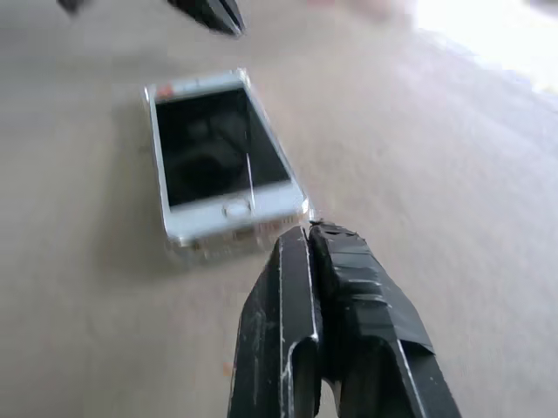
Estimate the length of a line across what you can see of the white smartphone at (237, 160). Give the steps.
Physical size ≈ 5.7 cm
Opposite edges: (158, 175), (282, 152)
Apparent size = √((282 - 158)² + (175 - 152)²) = 126 px
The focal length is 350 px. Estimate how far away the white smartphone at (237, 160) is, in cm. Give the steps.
Depth = focal length · physical size / apparent size = 350 · 5.7 / 126 = 15.8 cm
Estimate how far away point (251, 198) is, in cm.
14.2
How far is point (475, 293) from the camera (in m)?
0.123
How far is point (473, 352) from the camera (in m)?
0.110
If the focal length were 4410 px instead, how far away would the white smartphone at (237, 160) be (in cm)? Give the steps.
Depth = focal length · physical size / apparent size = 4410 · 5.7 / 126 = 199.5 cm
